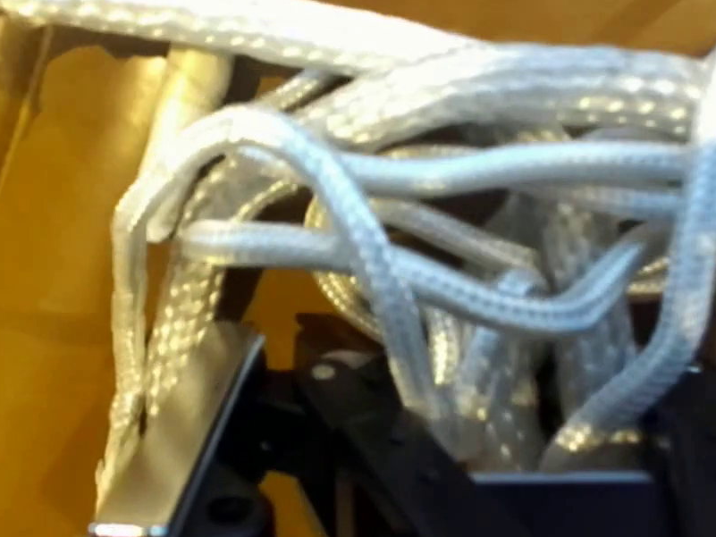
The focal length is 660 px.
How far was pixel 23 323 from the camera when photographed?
0.578 feet

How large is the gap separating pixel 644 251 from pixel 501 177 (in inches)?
1.20

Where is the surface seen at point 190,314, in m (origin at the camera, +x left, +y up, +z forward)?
(0.036, -0.010, 0.142)

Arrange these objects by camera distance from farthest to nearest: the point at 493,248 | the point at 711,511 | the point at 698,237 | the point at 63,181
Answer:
the point at 63,181, the point at 493,248, the point at 698,237, the point at 711,511

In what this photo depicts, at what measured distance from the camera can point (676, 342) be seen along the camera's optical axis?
0.11 m

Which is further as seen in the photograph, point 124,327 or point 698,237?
point 124,327

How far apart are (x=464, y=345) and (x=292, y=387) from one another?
35mm

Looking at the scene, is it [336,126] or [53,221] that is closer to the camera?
[336,126]

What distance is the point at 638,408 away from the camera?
0.10 meters

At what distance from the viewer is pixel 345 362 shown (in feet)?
0.45

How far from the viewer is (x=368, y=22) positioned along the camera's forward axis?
0.411 feet

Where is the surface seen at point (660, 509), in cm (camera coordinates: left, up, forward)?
(-3.9, -3.1, 8.5)

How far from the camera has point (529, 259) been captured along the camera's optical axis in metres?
0.13

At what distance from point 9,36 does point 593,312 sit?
144 mm

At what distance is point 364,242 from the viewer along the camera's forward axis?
0.12 meters

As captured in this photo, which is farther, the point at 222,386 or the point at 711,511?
the point at 222,386

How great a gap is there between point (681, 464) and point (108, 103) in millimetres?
143

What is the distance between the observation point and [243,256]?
12.9cm

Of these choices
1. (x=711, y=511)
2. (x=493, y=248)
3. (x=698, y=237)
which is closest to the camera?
(x=711, y=511)

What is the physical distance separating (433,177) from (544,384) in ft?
0.14

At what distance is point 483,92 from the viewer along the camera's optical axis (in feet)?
0.38

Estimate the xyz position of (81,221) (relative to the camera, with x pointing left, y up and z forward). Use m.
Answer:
(0.071, 0.012, 0.169)

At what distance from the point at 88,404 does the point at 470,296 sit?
0.12 metres
